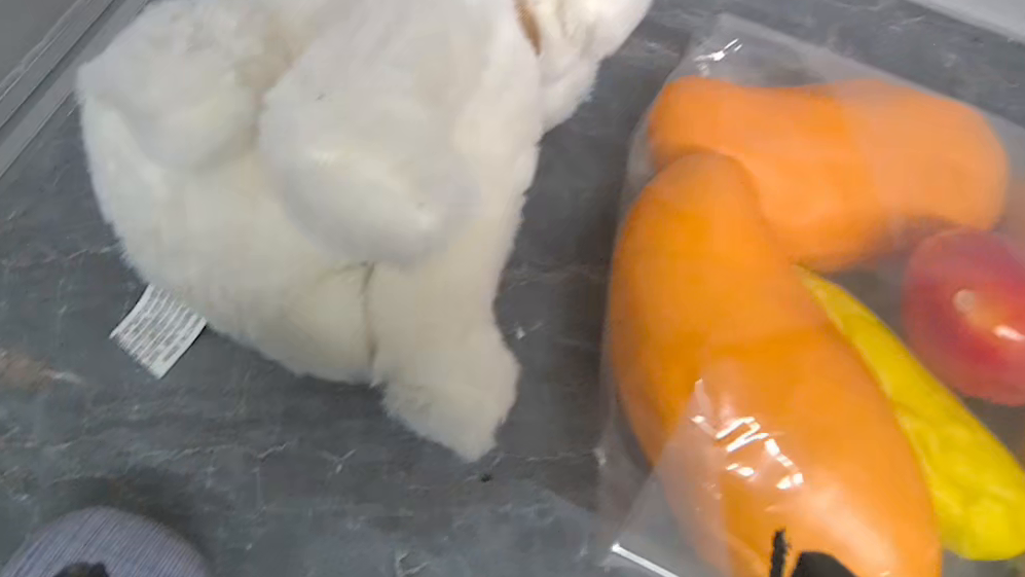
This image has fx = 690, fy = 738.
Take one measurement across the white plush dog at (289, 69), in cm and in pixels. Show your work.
Actual size ≈ 13.5 cm
Opposite edges: (137, 17), (537, 155)
Size in the image = √((537 − 137)² + (155 − 17)²) = 423 px
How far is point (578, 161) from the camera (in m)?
0.327
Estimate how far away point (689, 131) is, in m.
0.267
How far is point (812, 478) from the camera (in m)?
0.203
